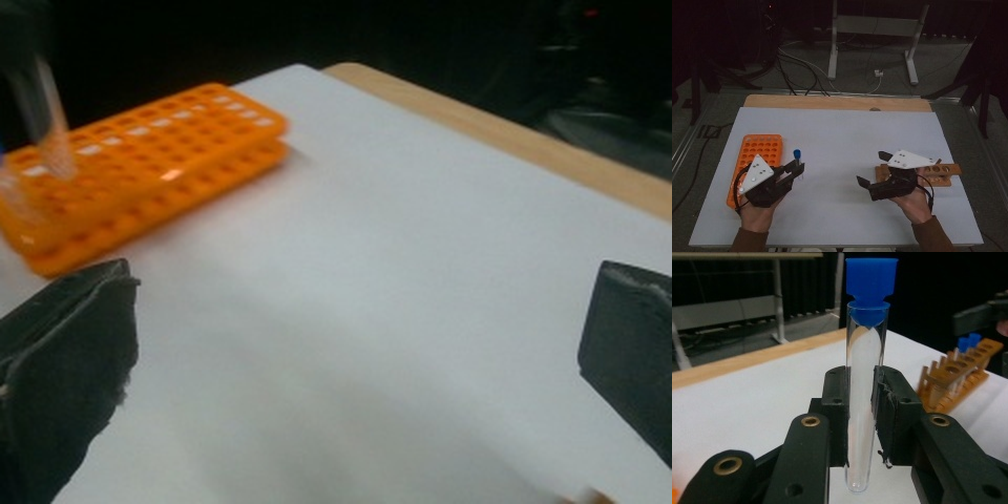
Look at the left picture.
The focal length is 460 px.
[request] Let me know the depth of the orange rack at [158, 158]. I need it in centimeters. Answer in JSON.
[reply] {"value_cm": 36.2}
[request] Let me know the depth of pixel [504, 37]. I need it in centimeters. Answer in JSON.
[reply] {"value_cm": 140.3}
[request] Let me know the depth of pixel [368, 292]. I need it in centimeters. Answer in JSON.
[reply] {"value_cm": 32.1}
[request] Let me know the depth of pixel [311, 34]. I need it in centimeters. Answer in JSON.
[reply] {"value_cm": 149.4}
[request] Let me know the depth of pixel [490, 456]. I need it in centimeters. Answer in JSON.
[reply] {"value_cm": 24.0}
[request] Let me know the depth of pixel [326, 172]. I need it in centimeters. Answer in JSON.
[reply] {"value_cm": 43.1}
